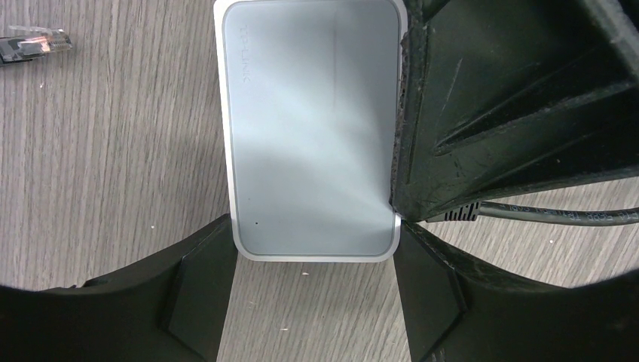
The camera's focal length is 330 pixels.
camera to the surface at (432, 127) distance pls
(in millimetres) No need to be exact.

92

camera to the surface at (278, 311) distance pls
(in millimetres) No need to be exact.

170

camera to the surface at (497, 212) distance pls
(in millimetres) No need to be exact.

156

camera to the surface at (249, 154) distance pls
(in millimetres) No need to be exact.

127

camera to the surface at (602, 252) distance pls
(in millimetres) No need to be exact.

165

